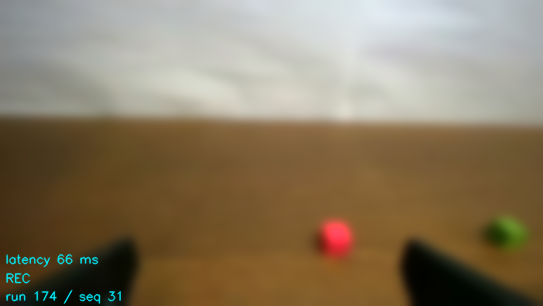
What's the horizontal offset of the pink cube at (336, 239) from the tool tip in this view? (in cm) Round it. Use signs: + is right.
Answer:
7
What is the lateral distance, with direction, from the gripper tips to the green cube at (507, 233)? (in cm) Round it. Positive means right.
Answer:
29
